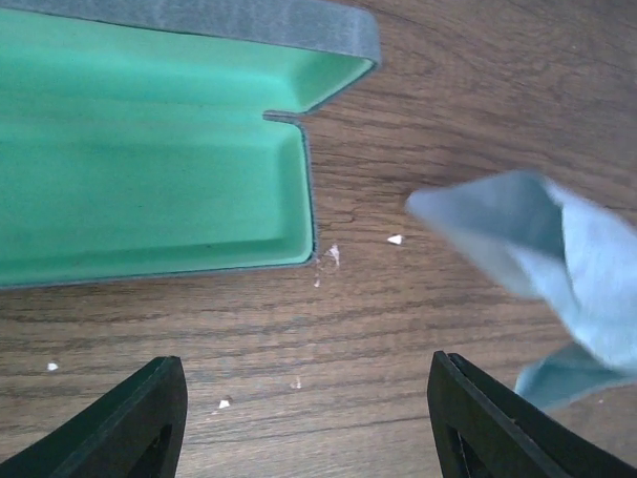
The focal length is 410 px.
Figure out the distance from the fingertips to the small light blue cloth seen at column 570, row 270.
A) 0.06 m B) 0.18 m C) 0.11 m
C
